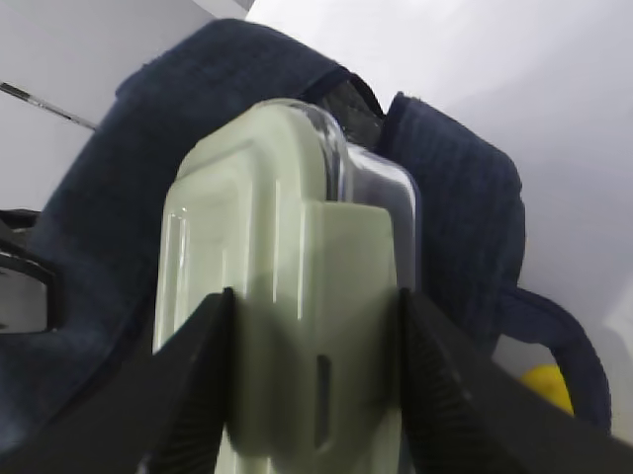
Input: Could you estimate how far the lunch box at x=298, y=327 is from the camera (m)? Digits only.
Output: 0.097
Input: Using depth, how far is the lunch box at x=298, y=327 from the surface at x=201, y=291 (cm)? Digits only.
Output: 4.6
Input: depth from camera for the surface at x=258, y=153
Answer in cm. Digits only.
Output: 11.5
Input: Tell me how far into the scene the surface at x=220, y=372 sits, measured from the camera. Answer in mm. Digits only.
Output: 97
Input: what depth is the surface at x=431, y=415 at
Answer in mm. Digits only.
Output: 87
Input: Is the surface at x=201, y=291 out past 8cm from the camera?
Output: yes
